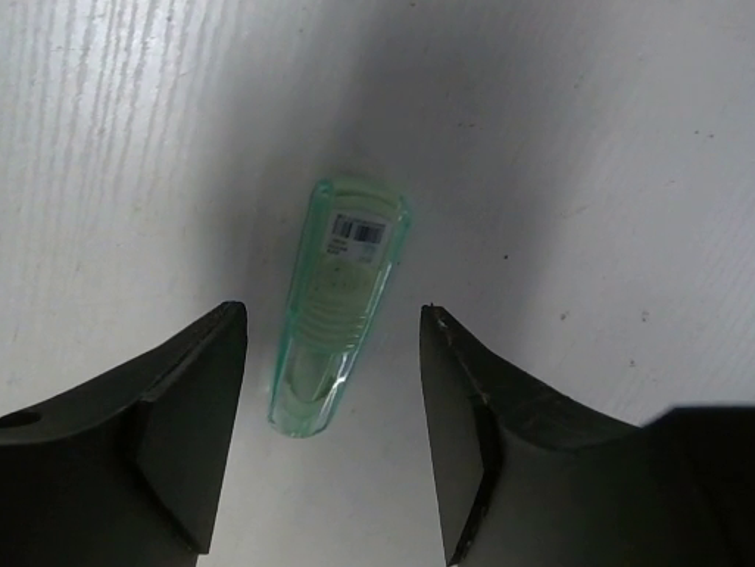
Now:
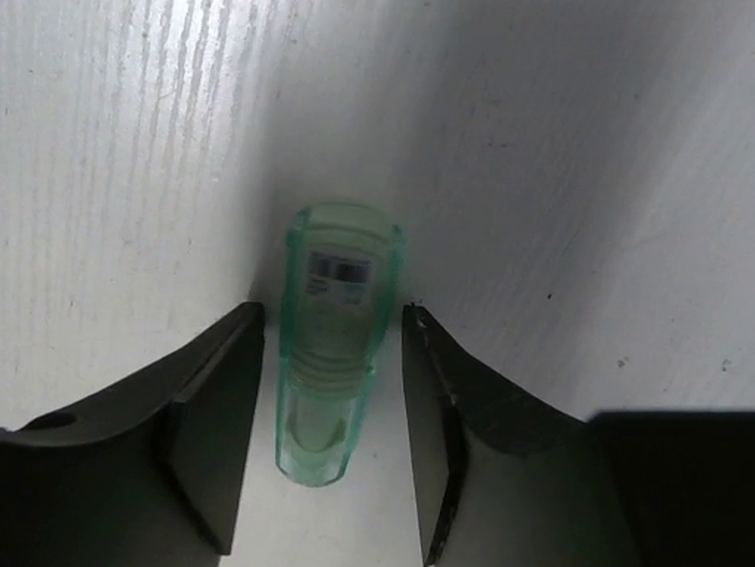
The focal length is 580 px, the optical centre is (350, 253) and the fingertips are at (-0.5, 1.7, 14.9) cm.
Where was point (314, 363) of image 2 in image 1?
[321, 316]
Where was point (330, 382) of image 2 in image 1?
[333, 334]
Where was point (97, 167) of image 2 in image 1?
[115, 137]
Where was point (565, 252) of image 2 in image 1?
[520, 218]
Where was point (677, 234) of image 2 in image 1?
[606, 203]
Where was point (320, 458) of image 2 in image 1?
[310, 409]
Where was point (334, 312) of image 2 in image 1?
[348, 270]
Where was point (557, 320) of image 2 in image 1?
[513, 279]
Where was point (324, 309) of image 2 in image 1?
[339, 267]
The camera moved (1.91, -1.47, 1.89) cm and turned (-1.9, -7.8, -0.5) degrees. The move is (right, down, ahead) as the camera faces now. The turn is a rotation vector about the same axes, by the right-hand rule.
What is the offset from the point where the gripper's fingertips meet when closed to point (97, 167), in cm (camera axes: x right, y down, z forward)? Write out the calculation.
Match in image 1: (115, 137)
Lens distortion: small
Corrected for the turn = (115, 137) rotated by (1.9, 7.8, 0.5) degrees = (202, 121)
Parallax in x = 202 - 97 = 105 px
Pixels from centre = 202 - 350 = -148 px
Depth = (focal length * move right - pixels from centre * move ahead) / parallax = (580 * 1.91 - (-148) * 1.89) / 105 = (1107.8 - (-279.72)) / 105 = 1387.52 / 105 = 13.2 cm
Right of the camera = (x - centre x) * depth / focal length = (97 - 350) * 13.2 / 580 = -5.8 cm
Down from the camera = (y - centre y) * depth / focal length = (167 - 253) * 13.2 / 580 = -2.0 cm
Offset = (right, down, depth) - fingertips = (-5.8, -2.0, 13.2) - (-0.5, 1.7, 14.9) = (-5.3, -3.7, -1.7) cm
Between the fingers? no
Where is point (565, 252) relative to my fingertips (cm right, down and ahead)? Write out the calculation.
Match in image 1: (520, 218)
Lens distortion: small
Corrected for the turn = (520, 218) rotated by (1.9, 7.8, 0.5) degrees = (611, 198)
Parallax in y = 198 - 252 = -54 px
Pixels from centre = 198 - 253 = -55 px
Depth = (focal length * move down - pixels from centre * move ahead) / parallax = (580 * (-1.47) - (-55) * 1.89) / (-54) = (-852.6 - (-103.95)) / (-54) = -748.65 / (-54) = 13.9 cm
Right of the camera = (x - centre x) * depth / focal length = (565 - 350) * 13.9 / 580 = 5.2 cm
Down from the camera = (y - centre y) * depth / focal length = (252 - 253) * 13.9 / 580 = 0.0 cm
Offset = (right, down, depth) - fingertips = (5.2, 0.0, 13.9) - (-0.5, 1.7, 14.9) = (5.7, -1.7, -1.0) cm
Between the fingers? no
